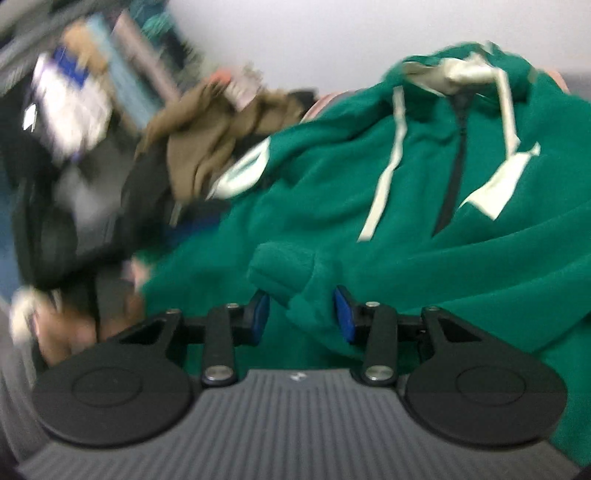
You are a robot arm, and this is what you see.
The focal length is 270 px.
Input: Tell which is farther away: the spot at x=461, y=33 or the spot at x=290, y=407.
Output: The spot at x=461, y=33
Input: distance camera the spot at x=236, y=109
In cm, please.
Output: Approximately 66.1cm
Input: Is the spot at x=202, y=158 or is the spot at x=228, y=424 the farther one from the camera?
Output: The spot at x=202, y=158
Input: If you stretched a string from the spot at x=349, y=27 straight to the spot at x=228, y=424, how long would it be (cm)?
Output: Approximately 181.5cm
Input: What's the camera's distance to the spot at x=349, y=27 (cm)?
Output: Approximately 129.7cm
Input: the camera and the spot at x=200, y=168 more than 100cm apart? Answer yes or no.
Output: No
